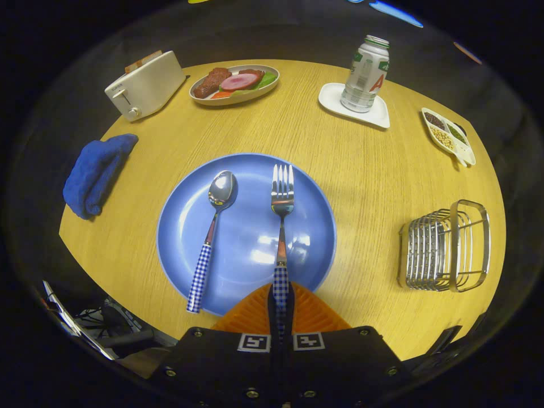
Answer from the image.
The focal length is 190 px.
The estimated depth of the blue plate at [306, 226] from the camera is 20.2 cm.
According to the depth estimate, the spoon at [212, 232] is 20.1 cm from the camera.
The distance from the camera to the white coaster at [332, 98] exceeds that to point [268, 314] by 20.2 cm.
